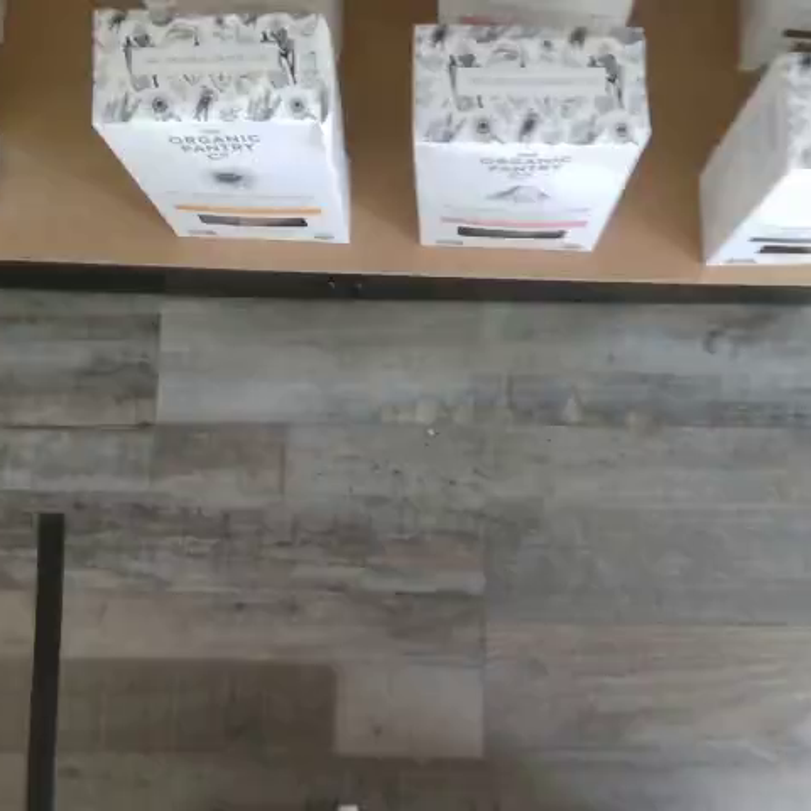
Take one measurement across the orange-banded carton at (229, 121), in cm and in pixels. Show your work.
Real span: about 12.7 cm
Opposite edges: (93, 121), (338, 121)
Span in pixels = 338 - 93 = 245 px
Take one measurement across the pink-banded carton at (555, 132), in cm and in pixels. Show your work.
Real span: about 12.1 cm
Opposite edges: (415, 128), (650, 136)
Span in pixels = sqrt((650 - 415)^2 + (136 - 128)^2) = 235 px
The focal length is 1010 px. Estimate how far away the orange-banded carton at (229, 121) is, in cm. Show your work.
Distance = focal length * real span / span in pixels = 1010 * 12.7 / 245 = 52.4 cm
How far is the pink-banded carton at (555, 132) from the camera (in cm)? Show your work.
Distance = focal length * real span / span in pixels = 1010 * 12.1 / 235 = 52.0 cm
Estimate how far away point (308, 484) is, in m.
0.753
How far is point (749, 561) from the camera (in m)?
0.740
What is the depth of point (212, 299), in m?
0.776
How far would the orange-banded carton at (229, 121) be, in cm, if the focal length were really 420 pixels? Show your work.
Distance = focal length * real span / span in pixels = 420 * 12.7 / 245 = 21.8 cm
